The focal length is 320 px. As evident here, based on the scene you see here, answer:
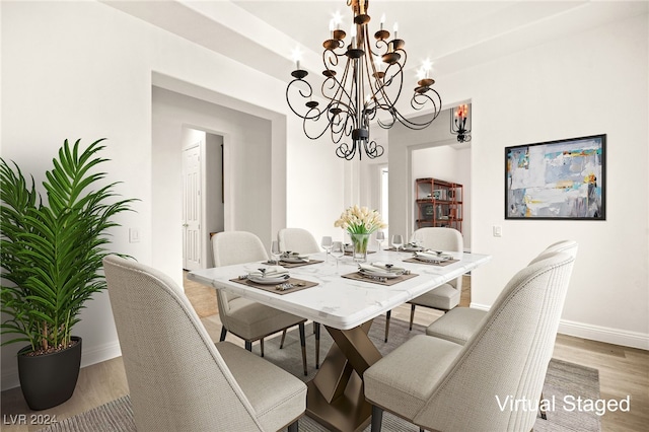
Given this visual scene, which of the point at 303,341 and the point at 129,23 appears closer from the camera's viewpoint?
the point at 303,341

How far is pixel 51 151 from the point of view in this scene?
2.07m

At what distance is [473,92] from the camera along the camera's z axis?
3.34 metres

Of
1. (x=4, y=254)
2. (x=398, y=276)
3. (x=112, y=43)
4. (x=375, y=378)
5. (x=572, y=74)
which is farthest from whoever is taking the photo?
(x=572, y=74)

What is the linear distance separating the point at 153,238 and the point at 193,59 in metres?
2.10

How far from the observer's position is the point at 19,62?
1.96 meters

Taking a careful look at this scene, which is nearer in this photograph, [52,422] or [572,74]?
[52,422]

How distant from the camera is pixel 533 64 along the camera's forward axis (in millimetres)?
2965

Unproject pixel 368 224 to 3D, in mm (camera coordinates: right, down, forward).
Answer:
(279, 55, 2010)

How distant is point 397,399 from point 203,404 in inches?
25.0

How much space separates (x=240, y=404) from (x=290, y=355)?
1.61 meters

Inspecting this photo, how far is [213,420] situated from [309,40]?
10.7ft

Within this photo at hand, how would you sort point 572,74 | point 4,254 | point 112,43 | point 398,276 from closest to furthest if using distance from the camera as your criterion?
point 398,276
point 4,254
point 112,43
point 572,74

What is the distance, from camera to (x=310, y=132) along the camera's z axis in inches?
166

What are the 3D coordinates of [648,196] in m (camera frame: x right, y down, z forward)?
(2.53, -0.15, 2.48)

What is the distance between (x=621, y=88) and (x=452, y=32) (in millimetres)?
1456

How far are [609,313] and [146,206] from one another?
3.90 metres

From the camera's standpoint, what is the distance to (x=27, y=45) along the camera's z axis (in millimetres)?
1993

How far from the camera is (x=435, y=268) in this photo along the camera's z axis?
1796mm

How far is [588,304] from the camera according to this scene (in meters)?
2.74

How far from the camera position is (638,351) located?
2.47 metres

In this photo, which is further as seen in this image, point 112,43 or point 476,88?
point 476,88

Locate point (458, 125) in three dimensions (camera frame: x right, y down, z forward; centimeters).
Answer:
(207, -140, 489)
